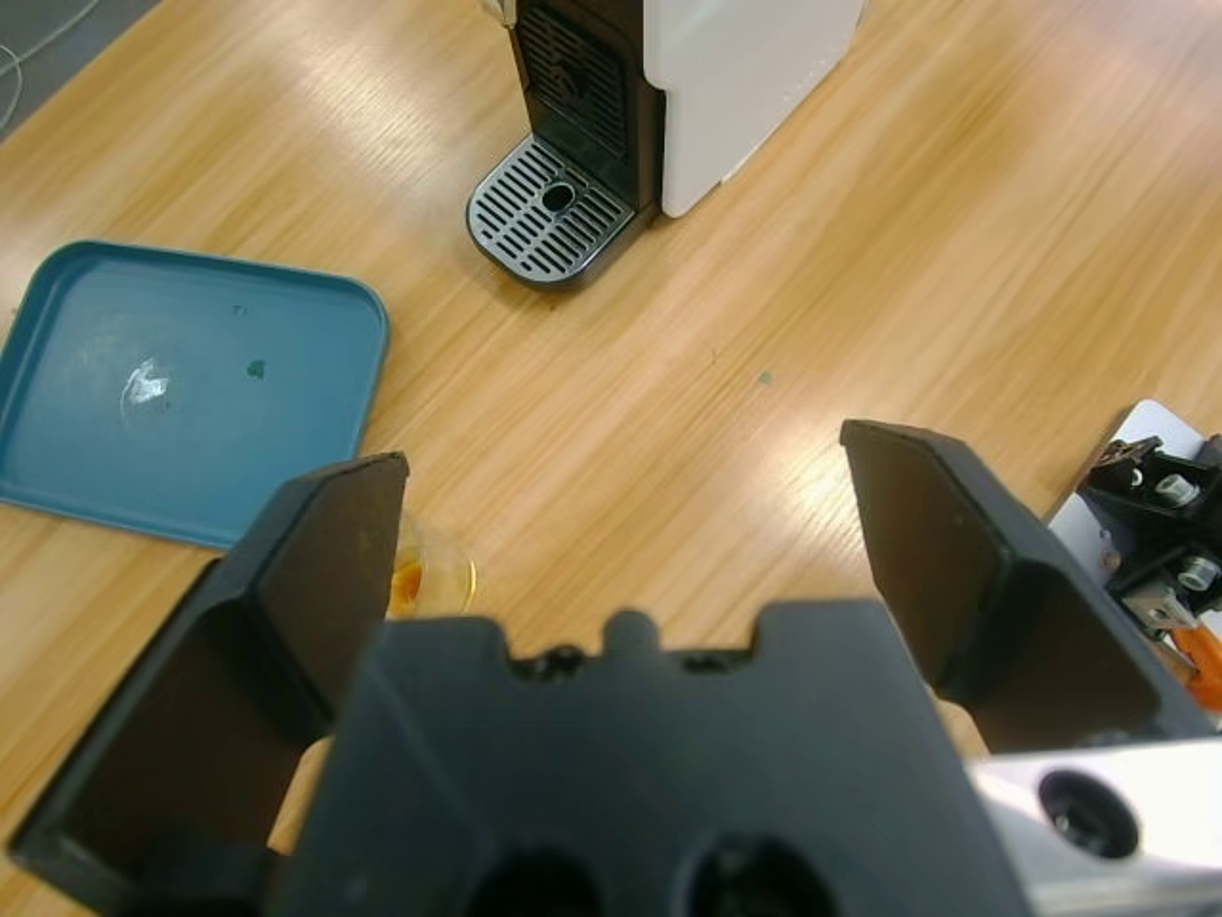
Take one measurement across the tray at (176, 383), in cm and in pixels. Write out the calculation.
Physical span: about 17.4 cm
Edge pixels: (162, 536), (209, 257)
Span in the image = sqrt((209 - 162)^2 + (536 - 257)^2) = 283 px
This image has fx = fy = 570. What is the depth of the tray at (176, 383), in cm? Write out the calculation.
Distance from the camera = focal length * physical span / span in the image = 570 * 17.4 / 283 = 35.0 cm
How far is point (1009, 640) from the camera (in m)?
0.078
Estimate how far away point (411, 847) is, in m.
0.041
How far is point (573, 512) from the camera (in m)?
0.322
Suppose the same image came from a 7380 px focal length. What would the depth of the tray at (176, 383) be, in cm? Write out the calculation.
Distance from the camera = focal length * physical span / span in the image = 7380 * 17.4 / 283 = 453.8 cm
